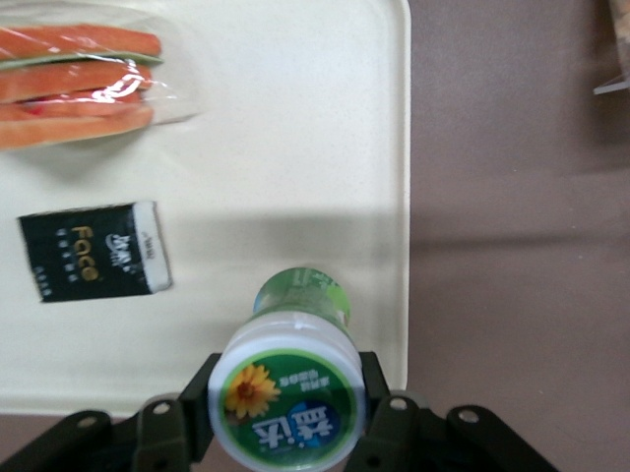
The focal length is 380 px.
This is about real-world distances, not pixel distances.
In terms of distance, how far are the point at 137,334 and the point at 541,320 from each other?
0.858ft

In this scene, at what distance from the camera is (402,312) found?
0.765 feet

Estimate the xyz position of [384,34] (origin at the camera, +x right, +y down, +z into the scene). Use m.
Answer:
(0.035, -0.109, 0.203)

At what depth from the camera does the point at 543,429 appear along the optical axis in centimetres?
24.4

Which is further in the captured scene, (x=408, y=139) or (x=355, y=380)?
(x=408, y=139)

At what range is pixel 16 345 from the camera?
26.8cm

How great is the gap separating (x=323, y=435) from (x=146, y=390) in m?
0.190

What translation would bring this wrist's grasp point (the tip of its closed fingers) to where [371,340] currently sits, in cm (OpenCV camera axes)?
(4.3, 1.3, 8.5)

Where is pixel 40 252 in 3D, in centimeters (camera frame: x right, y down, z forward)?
(-16.2, 0.9, 21.8)

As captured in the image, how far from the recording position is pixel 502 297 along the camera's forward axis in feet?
0.751

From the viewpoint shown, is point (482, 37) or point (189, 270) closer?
point (482, 37)

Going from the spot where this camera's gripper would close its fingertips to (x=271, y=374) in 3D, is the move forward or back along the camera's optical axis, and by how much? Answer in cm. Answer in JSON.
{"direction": "back", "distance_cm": 3.1}

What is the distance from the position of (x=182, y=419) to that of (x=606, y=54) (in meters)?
0.253

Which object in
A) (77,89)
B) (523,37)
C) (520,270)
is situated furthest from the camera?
(520,270)

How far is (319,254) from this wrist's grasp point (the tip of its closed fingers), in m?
0.089

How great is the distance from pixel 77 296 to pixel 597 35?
32.0 centimetres

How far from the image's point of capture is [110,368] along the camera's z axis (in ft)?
0.867

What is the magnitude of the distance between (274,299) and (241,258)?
0.072 m

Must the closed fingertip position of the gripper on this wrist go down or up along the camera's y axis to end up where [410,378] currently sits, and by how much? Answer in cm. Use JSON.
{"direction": "down", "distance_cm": 3.9}

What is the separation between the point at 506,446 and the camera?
0.087 meters

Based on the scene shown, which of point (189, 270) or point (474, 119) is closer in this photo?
point (474, 119)

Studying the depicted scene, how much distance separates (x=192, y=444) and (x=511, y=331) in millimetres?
198

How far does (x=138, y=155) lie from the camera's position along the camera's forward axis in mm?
231

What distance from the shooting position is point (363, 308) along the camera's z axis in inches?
9.31

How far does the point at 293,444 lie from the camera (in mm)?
128

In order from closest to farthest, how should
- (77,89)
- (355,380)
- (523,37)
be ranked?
(355,380) < (77,89) < (523,37)

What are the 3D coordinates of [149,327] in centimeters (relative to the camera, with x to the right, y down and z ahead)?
(-11.5, 6.2, 25.5)
